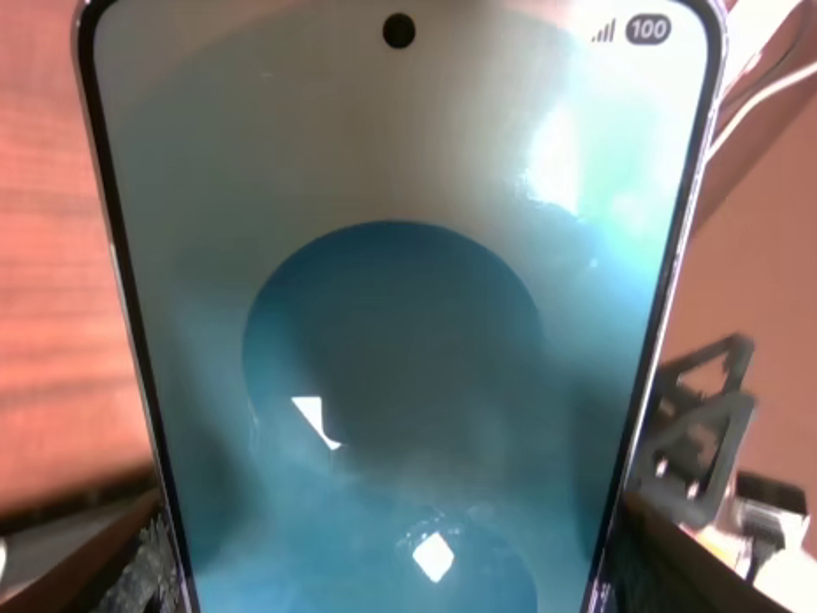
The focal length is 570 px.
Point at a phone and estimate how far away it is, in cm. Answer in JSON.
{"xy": [397, 167], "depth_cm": 6.8}
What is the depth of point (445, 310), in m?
0.07
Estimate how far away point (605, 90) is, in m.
0.06
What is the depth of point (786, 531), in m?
0.36
